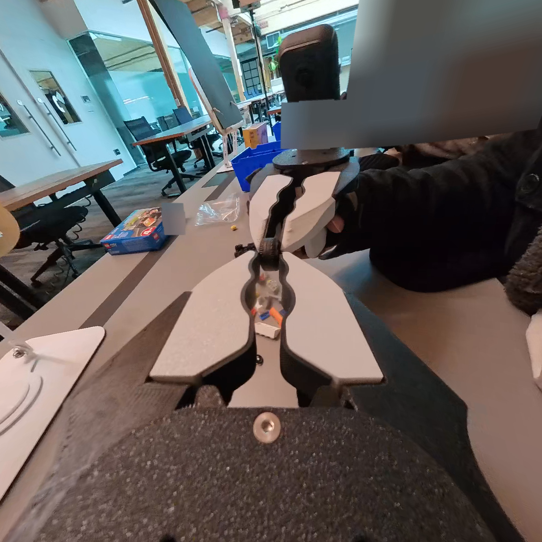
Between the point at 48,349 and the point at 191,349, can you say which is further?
the point at 48,349

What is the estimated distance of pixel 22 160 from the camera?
12.045 ft

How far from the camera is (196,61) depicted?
2.859 ft

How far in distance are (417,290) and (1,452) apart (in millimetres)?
504

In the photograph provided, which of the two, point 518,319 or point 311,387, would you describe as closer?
point 311,387

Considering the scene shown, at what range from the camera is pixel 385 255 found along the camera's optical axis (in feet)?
1.084

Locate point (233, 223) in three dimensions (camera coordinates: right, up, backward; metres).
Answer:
(-0.094, 0.121, -0.574)

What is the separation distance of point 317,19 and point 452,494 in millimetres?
7312

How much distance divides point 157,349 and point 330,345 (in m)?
0.054

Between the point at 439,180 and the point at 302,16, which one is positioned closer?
the point at 439,180

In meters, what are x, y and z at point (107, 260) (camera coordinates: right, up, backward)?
(-0.400, 0.025, -0.556)

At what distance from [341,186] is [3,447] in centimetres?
42.8

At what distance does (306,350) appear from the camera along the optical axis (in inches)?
2.79

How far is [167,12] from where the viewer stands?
77.9 cm

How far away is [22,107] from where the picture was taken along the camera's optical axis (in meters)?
3.683

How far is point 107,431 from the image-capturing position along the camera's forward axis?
51mm

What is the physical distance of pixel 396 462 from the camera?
0.146ft

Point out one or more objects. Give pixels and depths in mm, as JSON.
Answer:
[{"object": "small black wheel assy", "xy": [270, 252], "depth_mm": 137}]
